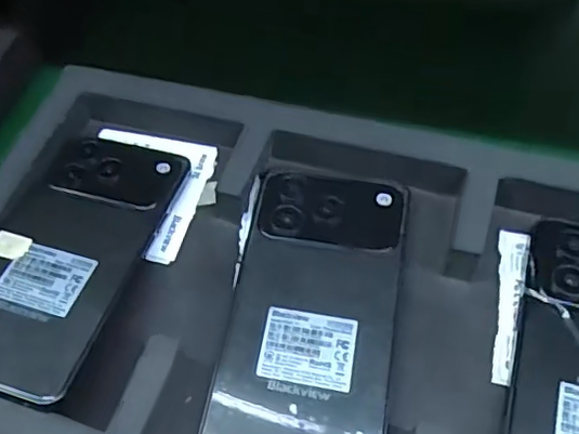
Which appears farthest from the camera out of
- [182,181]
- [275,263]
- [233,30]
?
[233,30]

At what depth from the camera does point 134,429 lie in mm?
244

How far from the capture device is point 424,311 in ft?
1.012

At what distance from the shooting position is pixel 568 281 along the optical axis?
307mm

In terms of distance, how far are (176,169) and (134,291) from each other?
0.262ft

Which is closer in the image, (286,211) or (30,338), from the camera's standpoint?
(30,338)

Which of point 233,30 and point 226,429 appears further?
point 233,30

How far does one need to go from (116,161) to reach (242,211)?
7.6 centimetres

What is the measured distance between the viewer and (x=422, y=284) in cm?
31.7

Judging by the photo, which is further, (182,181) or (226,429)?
(182,181)

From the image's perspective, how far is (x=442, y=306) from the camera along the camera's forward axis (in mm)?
310

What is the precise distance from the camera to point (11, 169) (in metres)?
0.325

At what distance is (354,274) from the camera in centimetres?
30.7

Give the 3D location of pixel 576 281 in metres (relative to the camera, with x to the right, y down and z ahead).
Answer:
(0.126, 0.031, 0.306)

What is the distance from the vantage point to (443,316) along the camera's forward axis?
30.7 centimetres

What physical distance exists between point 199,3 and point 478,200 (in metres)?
0.298

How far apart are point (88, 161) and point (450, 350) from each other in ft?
0.681

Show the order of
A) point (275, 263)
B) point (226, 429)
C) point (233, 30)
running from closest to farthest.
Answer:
point (226, 429) → point (275, 263) → point (233, 30)

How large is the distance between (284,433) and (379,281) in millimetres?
87

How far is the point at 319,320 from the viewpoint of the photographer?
0.292 metres

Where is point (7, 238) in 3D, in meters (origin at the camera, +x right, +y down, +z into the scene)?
(-0.140, 0.010, 0.296)

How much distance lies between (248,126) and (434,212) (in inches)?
4.21

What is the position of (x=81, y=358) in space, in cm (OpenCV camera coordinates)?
(-9.0, 6.1, 25.8)
